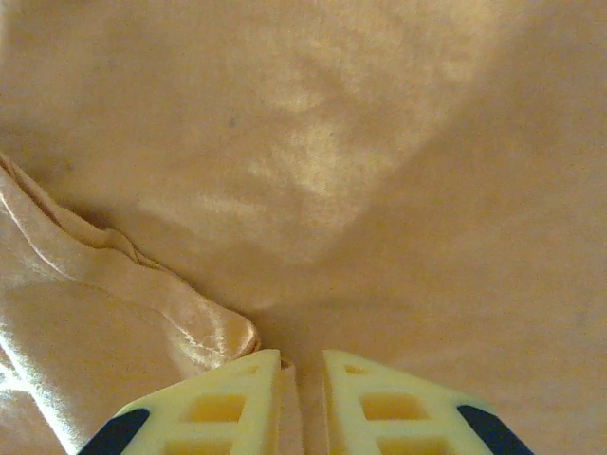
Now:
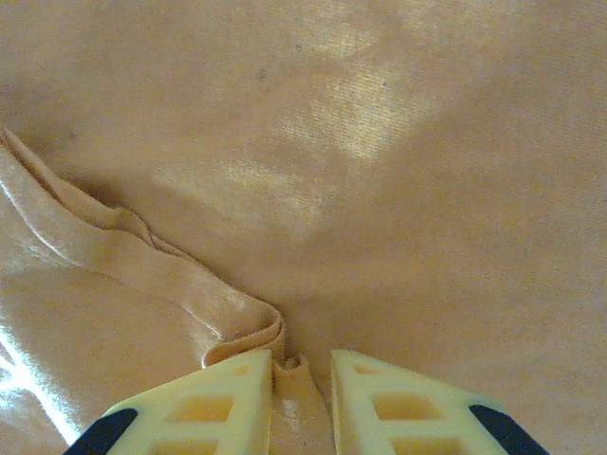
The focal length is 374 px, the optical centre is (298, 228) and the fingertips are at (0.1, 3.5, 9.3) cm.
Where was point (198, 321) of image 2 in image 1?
[175, 327]
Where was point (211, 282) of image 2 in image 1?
[187, 292]
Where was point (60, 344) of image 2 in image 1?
[54, 347]
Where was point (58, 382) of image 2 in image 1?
[52, 381]
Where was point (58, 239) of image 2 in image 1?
[56, 257]
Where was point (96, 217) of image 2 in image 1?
[89, 238]
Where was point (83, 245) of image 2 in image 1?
[78, 261]
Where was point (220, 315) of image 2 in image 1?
[192, 321]
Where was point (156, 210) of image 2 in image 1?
[141, 232]
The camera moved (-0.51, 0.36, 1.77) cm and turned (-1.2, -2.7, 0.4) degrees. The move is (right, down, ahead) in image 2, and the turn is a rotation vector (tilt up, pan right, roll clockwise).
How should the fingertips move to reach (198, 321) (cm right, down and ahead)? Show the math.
Match in image 1: (175, 327)
Lens distortion: small
Corrected for the turn = (175, 327) rotated by (1.2, 2.7, -0.4) degrees = (195, 318)
Shift in x = 195 - 198 = -3 px, too small to triangulate
Depth ≈ 9.8 cm
Right of the camera = (x - centre x) × depth / focal length = (198 - 298) × 9.8 / 374 = -2.6 cm
Down from the camera = (y - centre y) × depth / focal length = (321 - 228) × 9.8 / 374 = 2.4 cm
From the fingertips = (right, down, depth) - fingertips = (-2.6, 2.4, 9.8) - (0.1, 3.5, 9.3) = (-2.7, -1.1, 0.5) cm
Between the fingers? maybe
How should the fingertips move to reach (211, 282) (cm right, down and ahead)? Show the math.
Match in image 1: (187, 292)
Lens distortion: small
Corrected for the turn = (187, 292) rotated by (1.2, 2.7, -0.4) degrees = (207, 284)
Shift in x = 207 - 211 = -4 px, too small to triangulate
Depth ≈ 9.4 cm
Right of the camera = (x - centre x) × depth / focal length = (211 - 298) × 9.4 / 374 = -2.2 cm
Down from the camera = (y - centre y) × depth / focal length = (282 - 228) × 9.4 / 374 = 1.4 cm
From the fingertips = (right, down, depth) - fingertips = (-2.2, 1.4, 9.4) - (0.1, 3.5, 9.3) = (-2.3, -2.1, 0.1) cm
Between the fingers? no
